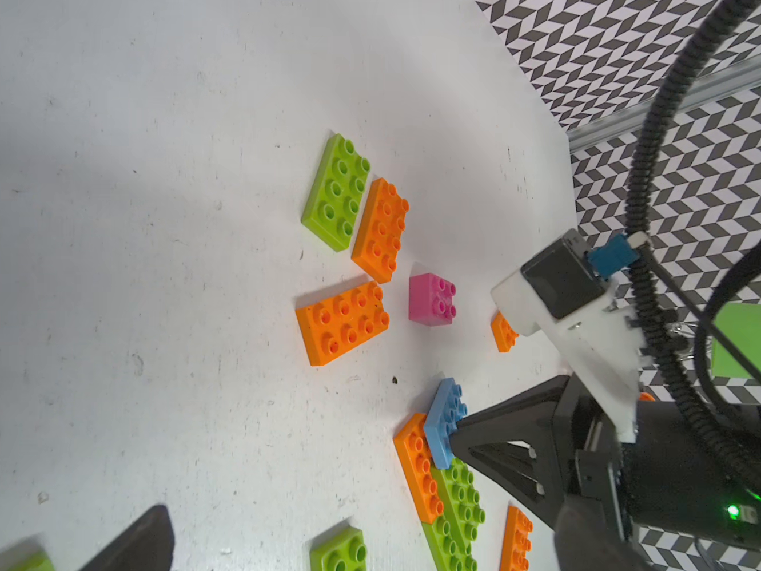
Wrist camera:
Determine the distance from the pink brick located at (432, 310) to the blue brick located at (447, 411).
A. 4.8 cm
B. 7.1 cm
B

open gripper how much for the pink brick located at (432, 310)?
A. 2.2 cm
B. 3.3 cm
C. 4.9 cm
B

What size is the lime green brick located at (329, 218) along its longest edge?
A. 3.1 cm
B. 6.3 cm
B

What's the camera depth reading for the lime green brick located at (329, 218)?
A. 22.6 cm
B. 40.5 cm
A

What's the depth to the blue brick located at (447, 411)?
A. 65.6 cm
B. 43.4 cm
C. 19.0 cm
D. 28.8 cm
D

